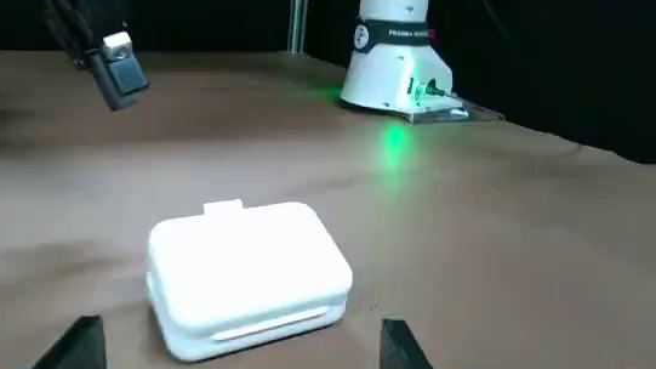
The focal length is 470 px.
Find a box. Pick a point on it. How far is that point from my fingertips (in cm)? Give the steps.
Where the fingertips would meet: pixel (245, 324), depth: about 15.6 cm
Box: pixel (246, 277), depth: about 25.0 cm
Forward = object depth - fingertip depth = 25.0 - 15.6 = 9.4 cm
Right of the fingertips: about -0.4 cm
Down from the fingertips: about 0.5 cm
Distance = sqrt(forward^2 + right^2 + down^2) = sqrt(9.4^2 + (-0.4)^2 + 0.5^2) = 9.4 cm
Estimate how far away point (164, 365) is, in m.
0.24
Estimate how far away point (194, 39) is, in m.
1.30
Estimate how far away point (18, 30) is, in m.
1.13
